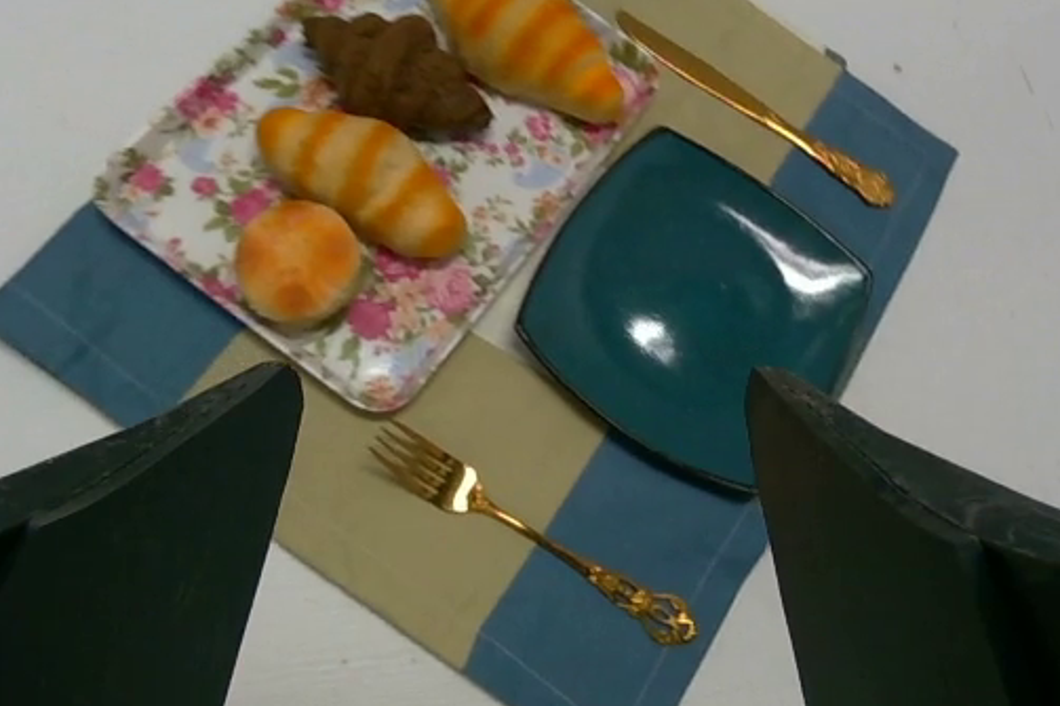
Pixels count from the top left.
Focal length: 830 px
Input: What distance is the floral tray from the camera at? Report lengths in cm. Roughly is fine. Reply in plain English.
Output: From the viewpoint of this photo, the floral tray is 48 cm away.
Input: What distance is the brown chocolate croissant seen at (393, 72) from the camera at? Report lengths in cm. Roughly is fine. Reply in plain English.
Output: From the viewpoint of this photo, the brown chocolate croissant seen at (393, 72) is 46 cm away.
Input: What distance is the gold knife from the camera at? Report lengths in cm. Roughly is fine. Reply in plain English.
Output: From the viewpoint of this photo, the gold knife is 56 cm away.
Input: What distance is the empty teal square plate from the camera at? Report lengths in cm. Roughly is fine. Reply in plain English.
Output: From the viewpoint of this photo, the empty teal square plate is 49 cm away.
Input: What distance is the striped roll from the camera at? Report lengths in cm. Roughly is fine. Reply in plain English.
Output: From the viewpoint of this photo, the striped roll is 45 cm away.
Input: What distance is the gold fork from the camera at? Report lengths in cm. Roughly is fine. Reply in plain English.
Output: From the viewpoint of this photo, the gold fork is 44 cm away.
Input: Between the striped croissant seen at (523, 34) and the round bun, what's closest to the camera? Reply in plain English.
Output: Of the striped croissant seen at (523, 34) and the round bun, the one in front from the camera's view is the round bun.
